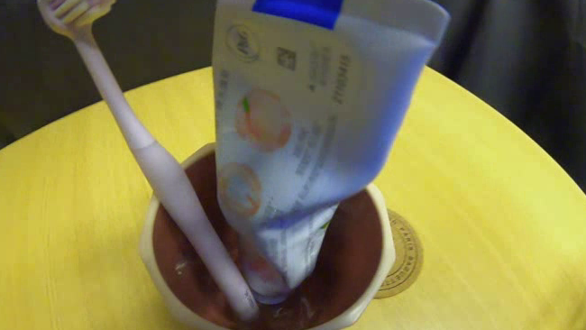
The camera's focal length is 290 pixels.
### Distance from camera: which is greater, point (498, 230) or point (165, 17)?
point (165, 17)

### Distance from camera: which is greater, point (87, 307) or point (39, 86)?
point (39, 86)

### Distance from camera: which is greater, point (422, 152) or point (160, 304)?
point (422, 152)

